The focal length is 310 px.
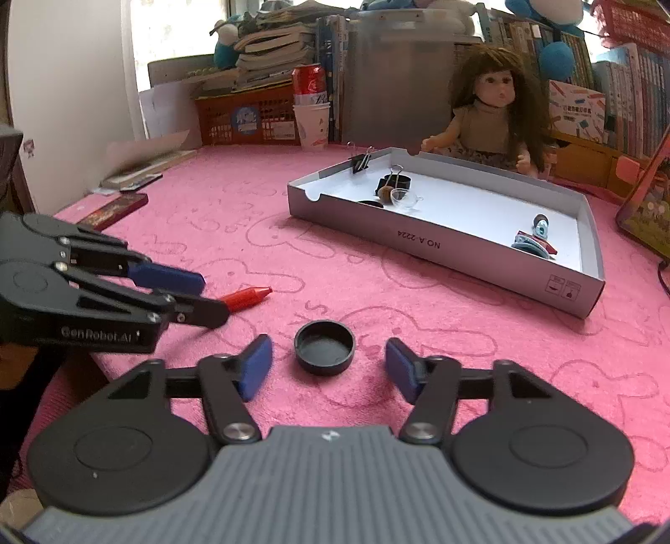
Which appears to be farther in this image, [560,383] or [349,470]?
[560,383]

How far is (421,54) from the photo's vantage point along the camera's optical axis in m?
0.48

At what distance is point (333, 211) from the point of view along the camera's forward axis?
0.29 meters

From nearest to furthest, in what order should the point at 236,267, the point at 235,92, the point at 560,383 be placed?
the point at 560,383 < the point at 236,267 < the point at 235,92

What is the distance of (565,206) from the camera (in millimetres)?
318

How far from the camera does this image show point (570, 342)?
160mm

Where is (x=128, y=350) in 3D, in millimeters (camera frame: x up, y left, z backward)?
(-39, 93, -118)

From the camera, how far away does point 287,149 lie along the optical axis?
62.6 cm

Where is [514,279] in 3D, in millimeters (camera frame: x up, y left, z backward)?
(-10, -136, -202)

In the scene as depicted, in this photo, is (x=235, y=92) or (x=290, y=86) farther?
(x=235, y=92)

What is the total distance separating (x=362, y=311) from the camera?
0.20m

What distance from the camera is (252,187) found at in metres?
0.42

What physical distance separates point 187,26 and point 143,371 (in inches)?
62.52

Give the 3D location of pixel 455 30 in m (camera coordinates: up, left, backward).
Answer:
(0.447, -0.237, -0.431)

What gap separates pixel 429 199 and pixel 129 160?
25.01 inches

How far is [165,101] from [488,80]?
77.5 centimetres

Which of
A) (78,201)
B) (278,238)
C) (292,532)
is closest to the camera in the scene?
(292,532)

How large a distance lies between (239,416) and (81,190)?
0.78 m

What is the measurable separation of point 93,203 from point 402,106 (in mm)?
653

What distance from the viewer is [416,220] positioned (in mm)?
234

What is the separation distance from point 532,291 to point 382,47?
56.1 cm

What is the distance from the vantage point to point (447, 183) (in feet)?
1.31

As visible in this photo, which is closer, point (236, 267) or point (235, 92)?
point (236, 267)
